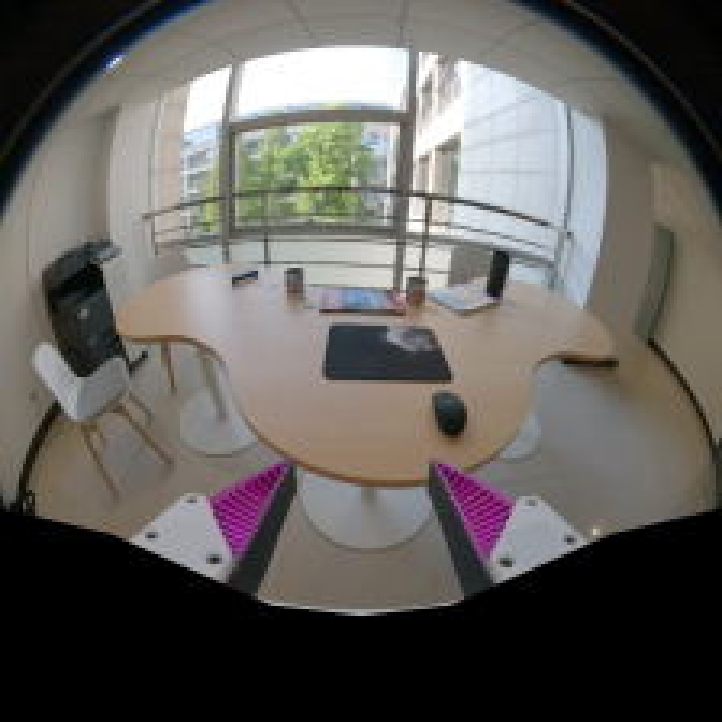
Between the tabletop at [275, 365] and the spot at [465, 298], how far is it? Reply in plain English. That's roughly 0.76m.
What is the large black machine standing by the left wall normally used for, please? Printing and copying documents
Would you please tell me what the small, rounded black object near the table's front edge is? A computer mouse
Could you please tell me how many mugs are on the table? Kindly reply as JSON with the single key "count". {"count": 2}
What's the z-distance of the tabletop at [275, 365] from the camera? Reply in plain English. 0.64m.
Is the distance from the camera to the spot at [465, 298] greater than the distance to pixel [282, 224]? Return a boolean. false
